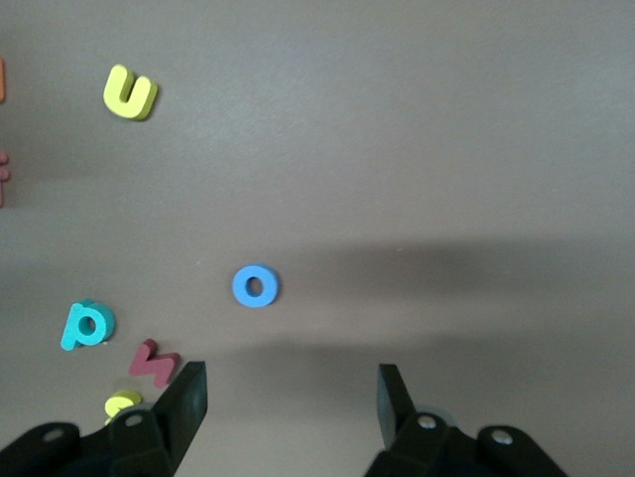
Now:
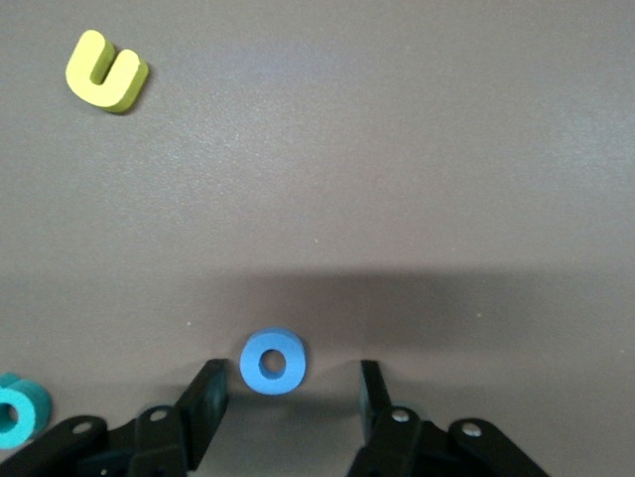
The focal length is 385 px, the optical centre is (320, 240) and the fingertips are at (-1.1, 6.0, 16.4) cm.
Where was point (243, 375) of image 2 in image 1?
[234, 293]
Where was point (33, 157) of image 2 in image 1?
[86, 155]
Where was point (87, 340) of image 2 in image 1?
[133, 276]
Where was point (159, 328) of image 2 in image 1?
[178, 266]
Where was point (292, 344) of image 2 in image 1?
[266, 273]
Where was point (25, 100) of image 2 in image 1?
[78, 116]
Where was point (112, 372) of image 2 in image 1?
[151, 296]
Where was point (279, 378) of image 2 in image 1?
[259, 296]
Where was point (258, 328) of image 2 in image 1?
[245, 263]
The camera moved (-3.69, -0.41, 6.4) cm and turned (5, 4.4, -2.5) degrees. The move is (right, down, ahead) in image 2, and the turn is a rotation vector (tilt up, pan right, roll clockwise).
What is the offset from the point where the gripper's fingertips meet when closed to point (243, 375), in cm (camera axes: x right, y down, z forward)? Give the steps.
Same point in image 1: (234, 293)
Lens distortion: small
With the camera's turn undone = (234, 293) rotated by (-5, -4.4, 2.5) degrees = (198, 325)
Shift in y = 325 − 375 = -50 px
Pixels from centre = 325 − 240 = 85 px
Depth = (focal length × move down − pixels from centre × move ahead) ÷ shift = (385 × (-0.41) − 85 × 6.4) ÷ (-50) = (-157.85 − 544) ÷ (-50) = -701.85 ÷ (-50) = 14.0 cm
Right of the camera = (x − centre x) × depth ÷ focal length = (243 − 320) × 14.0 ÷ 385 = -2.8 cm
Down from the camera = (y − centre y) × depth ÷ focal length = (375 − 240) × 14.0 ÷ 385 = 4.9 cm
From the fingertips = (right, down, depth) − fingertips = (-2.8, 4.9, 14.0) − (-1.1, 6.0, 16.4) = (-1.7, -1.1, -2.4) cm
Between the fingers? maybe
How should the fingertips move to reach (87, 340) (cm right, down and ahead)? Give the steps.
Same point in image 1: (133, 276)
Lens distortion: small
With the camera's turn undone = (133, 276) rotated by (-5, -4.4, 2.5) degrees = (90, 303)
Shift in y = 303 − 340 = -37 px
Pixels from centre = 303 − 240 = 63 px
Depth = (focal length × move down − pixels from centre × move ahead) ÷ shift = (385 × (-0.41) − 63 × 6.4) ÷ (-37) = (-157.85 − 403.2) ÷ (-37) = -561.05 ÷ (-37) = 15.2 cm
Right of the camera = (x − centre x) × depth ÷ focal length = (87 − 320) × 15.2 ÷ 385 = -9.2 cm
Down from the camera = (y − centre y) × depth ÷ focal length = (340 − 240) × 15.2 ÷ 385 = 3.9 cm
From the fingertips = (right, down, depth) − fingertips = (-9.2, 3.9, 15.2) − (-1.1, 6.0, 16.4) = (-8.1, -2.1, -1.2) cm
Between the fingers? no
